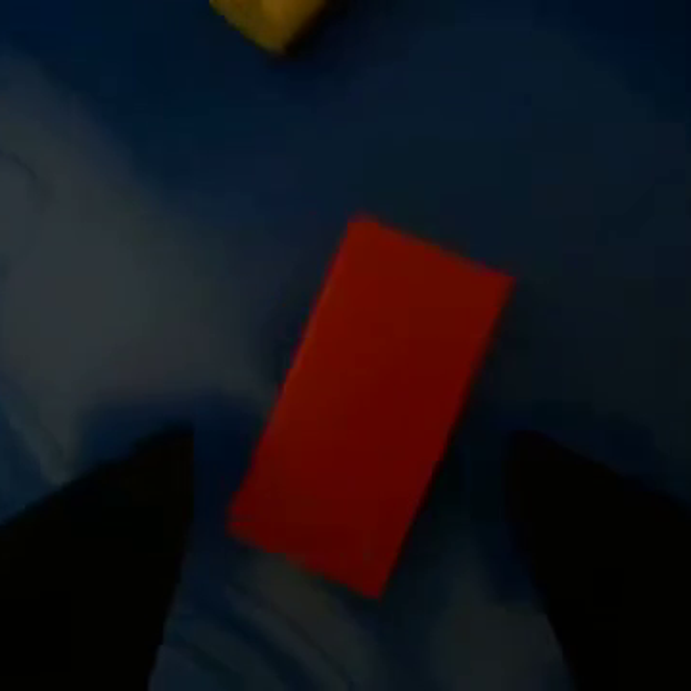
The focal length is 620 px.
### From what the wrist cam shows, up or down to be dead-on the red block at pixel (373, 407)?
up

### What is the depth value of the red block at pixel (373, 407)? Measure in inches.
3.7 inches

